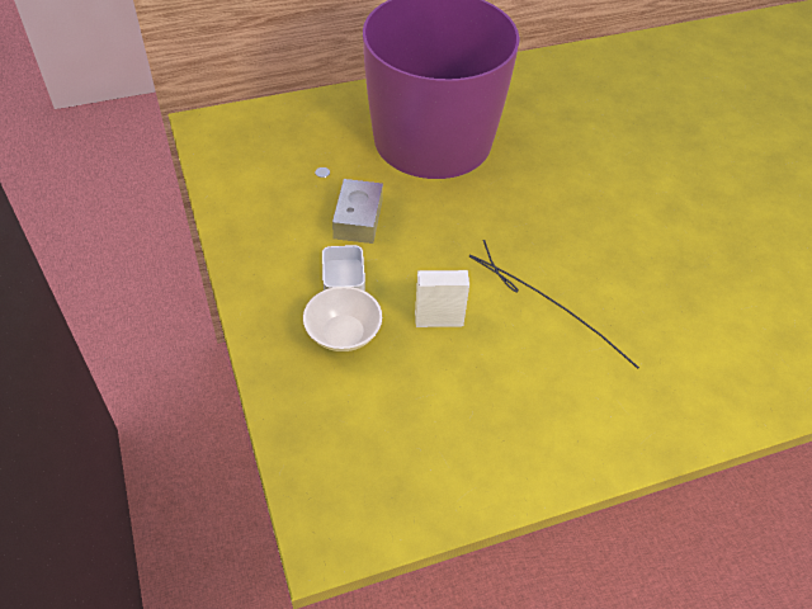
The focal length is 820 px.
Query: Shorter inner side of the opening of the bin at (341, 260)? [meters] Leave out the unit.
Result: 0.051
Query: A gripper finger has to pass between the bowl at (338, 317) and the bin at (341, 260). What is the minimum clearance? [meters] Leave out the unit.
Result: 0.006
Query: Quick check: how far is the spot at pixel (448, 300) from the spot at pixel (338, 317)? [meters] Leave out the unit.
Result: 0.151
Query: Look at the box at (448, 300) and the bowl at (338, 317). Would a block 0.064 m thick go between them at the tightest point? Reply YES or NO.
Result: NO
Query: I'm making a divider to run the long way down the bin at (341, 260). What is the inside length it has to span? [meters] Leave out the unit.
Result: 0.070
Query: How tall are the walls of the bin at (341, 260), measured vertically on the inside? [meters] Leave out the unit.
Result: 0.026
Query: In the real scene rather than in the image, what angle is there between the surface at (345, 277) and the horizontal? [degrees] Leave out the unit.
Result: 0
